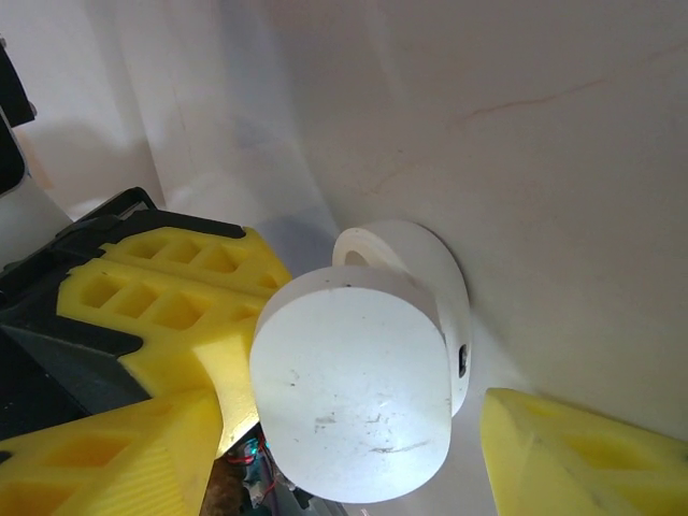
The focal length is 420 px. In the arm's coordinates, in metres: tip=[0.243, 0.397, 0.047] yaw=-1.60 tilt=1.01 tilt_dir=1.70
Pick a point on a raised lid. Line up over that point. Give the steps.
Raised lid: pixel (348, 393)
Going straight down, the gripper lands at: (348, 409)
Gap right in the picture: about 0.004 m
Gap up in the picture: about 0.012 m
Picture right, in the arm's axes = (cos(yaw), sin(yaw)) = (cos(-1.60), sin(-1.60)) = (-0.029, -1.000)
Picture up, in the arm's axes = (-sin(yaw), cos(yaw)) = (1.000, -0.029)
Move = gap right * picture right + gap up * picture up = 0.004 * (-0.029, -1.000) + 0.012 * (1.000, -0.029) = (0.012, -0.004) m
Target = tip + move = (0.243, 0.397) + (0.012, -0.004) = (0.255, 0.393) m
Distance to move = sqrt(0.012^2 + (-0.004)^2) = 0.013 m
Lined up to begin with (within 0.02 m)? 0.013 < 0.02, so yes
